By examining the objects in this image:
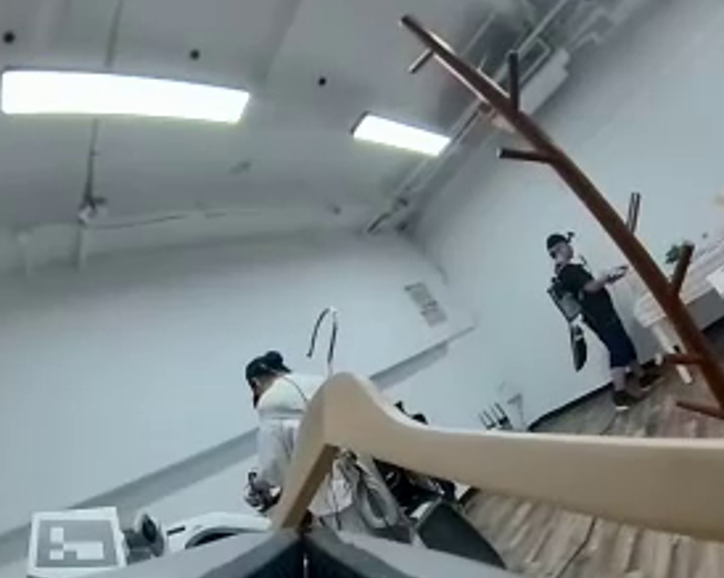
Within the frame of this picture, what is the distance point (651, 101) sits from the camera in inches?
125.39

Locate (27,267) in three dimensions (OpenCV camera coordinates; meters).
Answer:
(-2.044, -0.174, 1.977)

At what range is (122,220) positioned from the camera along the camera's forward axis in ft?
7.683

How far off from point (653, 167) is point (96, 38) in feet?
14.196

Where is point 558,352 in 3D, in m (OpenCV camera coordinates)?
(2.111, 0.645, 4.067)

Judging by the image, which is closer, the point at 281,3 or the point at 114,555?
the point at 114,555

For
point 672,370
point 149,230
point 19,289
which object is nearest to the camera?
point 19,289

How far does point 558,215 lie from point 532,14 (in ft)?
6.279

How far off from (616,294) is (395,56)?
294.9 centimetres

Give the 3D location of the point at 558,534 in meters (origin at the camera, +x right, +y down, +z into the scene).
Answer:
(1.198, 1.411, 2.008)

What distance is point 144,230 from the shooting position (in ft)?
8.577

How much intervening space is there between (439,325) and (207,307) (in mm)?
2505

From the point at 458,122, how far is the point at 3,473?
4.353 m

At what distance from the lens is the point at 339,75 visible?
2.869m

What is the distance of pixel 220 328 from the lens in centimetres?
275.7

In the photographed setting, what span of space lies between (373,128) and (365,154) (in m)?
0.994

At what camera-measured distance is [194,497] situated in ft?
6.691

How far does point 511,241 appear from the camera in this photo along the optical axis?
431.4 cm

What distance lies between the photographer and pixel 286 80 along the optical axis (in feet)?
8.631

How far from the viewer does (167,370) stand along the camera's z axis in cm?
235.4

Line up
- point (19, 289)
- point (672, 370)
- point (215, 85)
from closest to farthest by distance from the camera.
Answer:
point (215, 85) < point (19, 289) < point (672, 370)

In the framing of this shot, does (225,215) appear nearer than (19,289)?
No

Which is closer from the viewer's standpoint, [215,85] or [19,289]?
[215,85]
